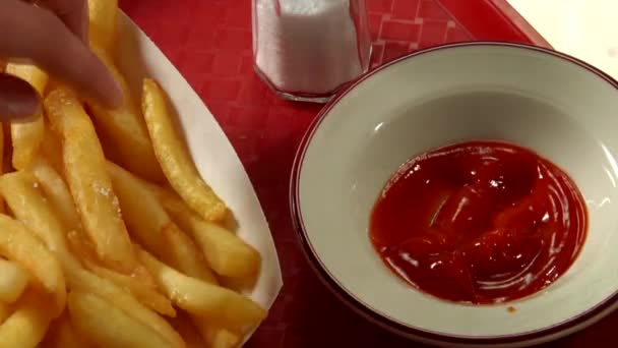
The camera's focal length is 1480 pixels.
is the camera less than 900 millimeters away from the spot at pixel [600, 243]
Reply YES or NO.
YES
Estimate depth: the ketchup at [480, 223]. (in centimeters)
The depth is 52 centimeters.
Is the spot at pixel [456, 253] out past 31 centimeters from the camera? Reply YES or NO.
YES
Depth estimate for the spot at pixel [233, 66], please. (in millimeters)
About 637 millimeters.
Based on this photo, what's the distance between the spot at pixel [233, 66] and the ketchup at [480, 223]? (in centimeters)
16 centimeters
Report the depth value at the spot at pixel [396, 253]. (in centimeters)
The camera is 52 centimeters from the spot at pixel [396, 253].
